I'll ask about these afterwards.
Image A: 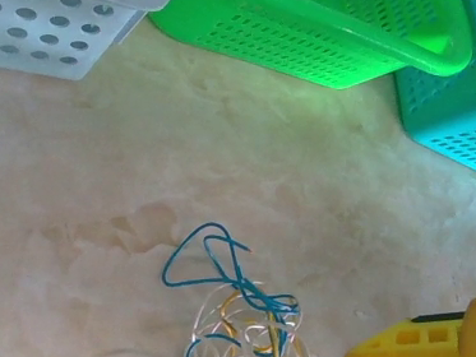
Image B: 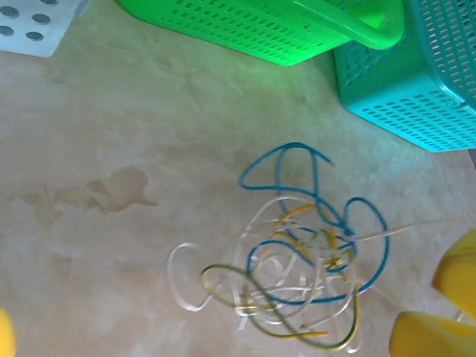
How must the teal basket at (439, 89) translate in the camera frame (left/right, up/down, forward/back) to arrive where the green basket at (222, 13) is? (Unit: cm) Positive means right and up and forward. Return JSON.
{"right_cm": -19.2, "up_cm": 3.4, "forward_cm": -6.8}
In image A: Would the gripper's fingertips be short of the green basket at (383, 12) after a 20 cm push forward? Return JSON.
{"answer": true}
